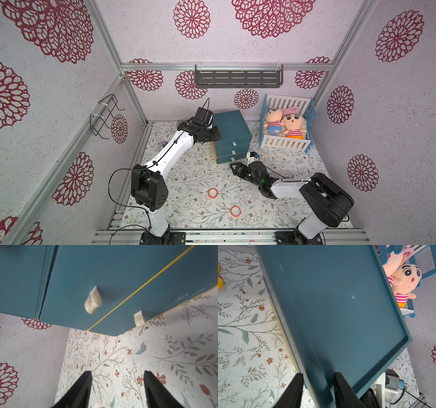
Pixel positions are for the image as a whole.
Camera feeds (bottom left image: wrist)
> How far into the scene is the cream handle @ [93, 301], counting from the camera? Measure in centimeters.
8.0 centimeters.
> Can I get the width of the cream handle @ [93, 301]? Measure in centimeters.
1.9 centimeters.
